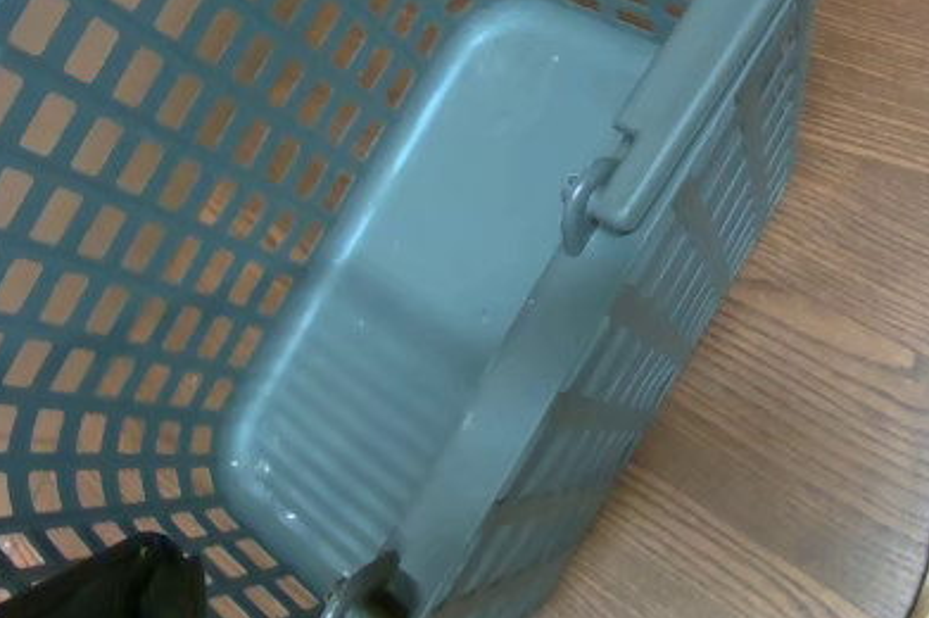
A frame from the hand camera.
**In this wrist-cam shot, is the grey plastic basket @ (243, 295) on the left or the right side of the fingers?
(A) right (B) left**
B

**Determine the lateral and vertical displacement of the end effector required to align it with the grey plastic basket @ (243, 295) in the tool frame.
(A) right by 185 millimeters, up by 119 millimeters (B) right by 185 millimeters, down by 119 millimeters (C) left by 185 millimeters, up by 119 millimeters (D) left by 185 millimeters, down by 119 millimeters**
D

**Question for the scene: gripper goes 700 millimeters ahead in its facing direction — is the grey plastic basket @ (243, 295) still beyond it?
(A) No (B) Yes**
A

